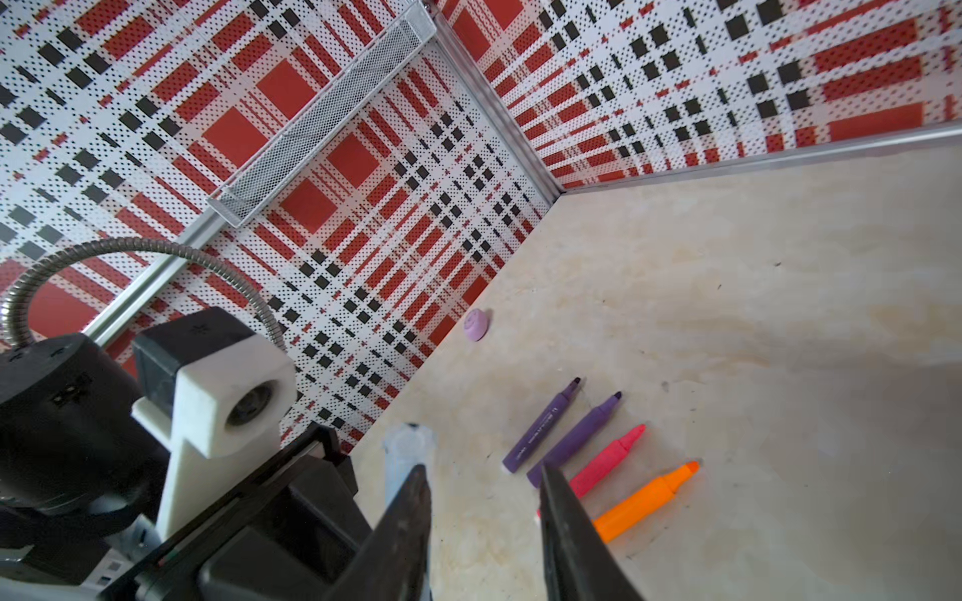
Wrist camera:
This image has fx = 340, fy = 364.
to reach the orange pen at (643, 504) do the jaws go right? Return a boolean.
True
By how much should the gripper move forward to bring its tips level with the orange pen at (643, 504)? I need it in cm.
Around 9.8 cm
